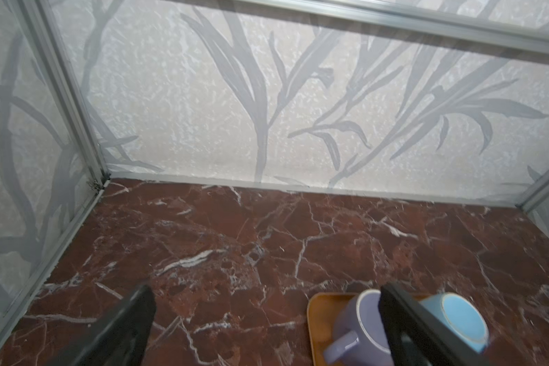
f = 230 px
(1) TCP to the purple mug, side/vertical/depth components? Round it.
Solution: The displacement from the fingertips to the purple mug in the end-effector frame is 5 inches right, 10 inches down and 4 inches forward.
